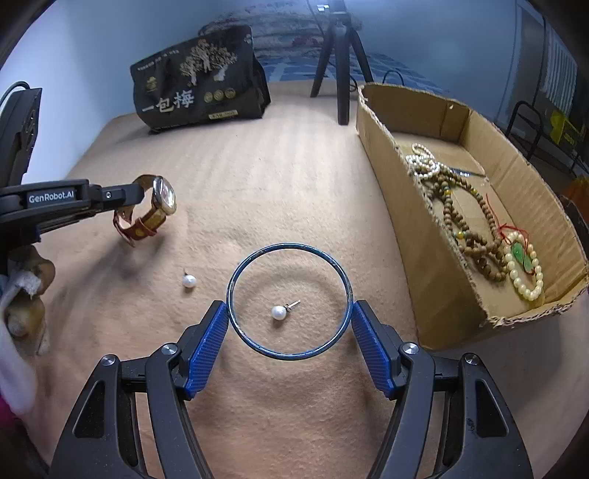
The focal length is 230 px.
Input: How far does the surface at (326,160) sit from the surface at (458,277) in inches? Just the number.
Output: 7
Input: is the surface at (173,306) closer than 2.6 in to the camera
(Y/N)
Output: N.
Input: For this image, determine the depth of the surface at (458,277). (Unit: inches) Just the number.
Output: 3
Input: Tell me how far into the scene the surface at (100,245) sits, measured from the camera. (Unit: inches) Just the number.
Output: 7
